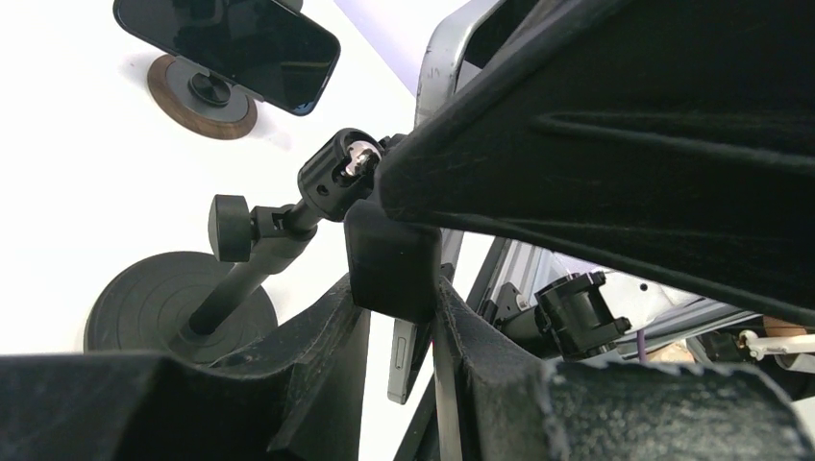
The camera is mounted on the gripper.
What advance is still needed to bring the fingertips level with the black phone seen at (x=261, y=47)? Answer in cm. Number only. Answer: 23.5
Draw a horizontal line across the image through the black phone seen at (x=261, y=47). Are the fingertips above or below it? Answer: below
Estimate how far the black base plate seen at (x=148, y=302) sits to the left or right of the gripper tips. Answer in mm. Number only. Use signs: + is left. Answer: +157
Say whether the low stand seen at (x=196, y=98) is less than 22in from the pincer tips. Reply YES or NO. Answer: YES
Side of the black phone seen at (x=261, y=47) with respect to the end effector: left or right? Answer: left
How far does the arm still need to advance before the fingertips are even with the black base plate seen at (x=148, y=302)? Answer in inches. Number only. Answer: 1.7
